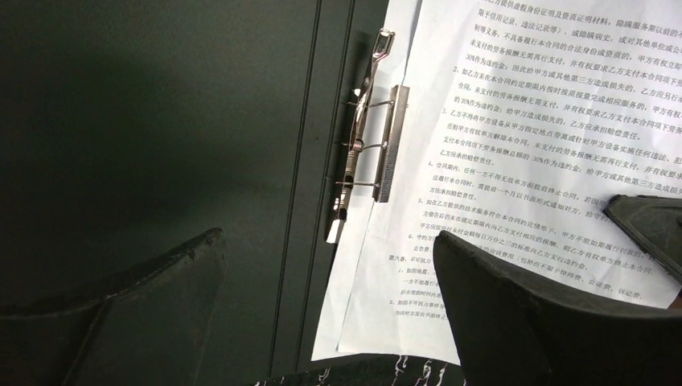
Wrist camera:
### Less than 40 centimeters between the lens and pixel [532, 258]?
Yes.

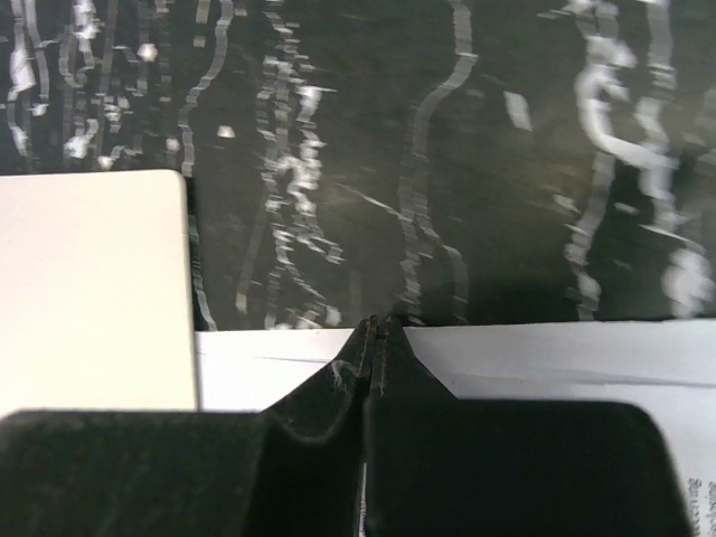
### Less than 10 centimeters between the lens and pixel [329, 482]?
Yes.

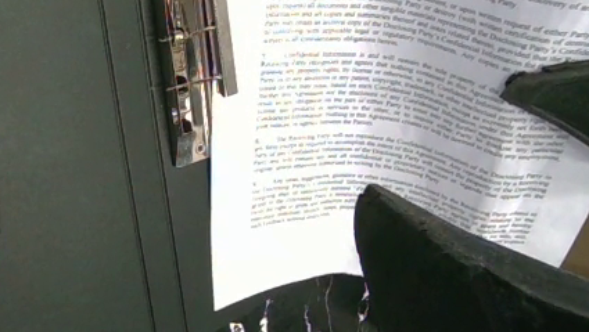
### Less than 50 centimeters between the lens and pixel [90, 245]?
Yes.

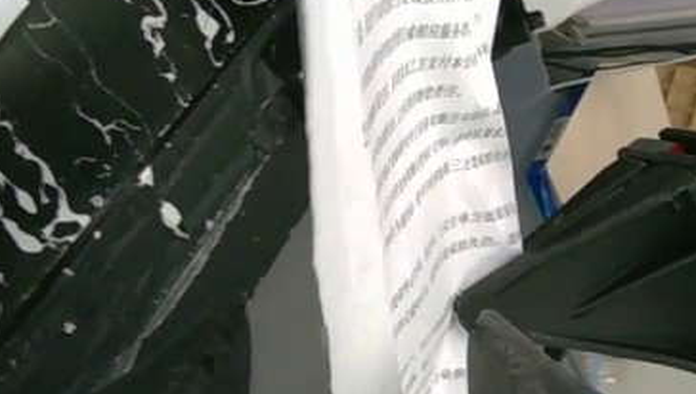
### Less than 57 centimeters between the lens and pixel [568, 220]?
Yes.

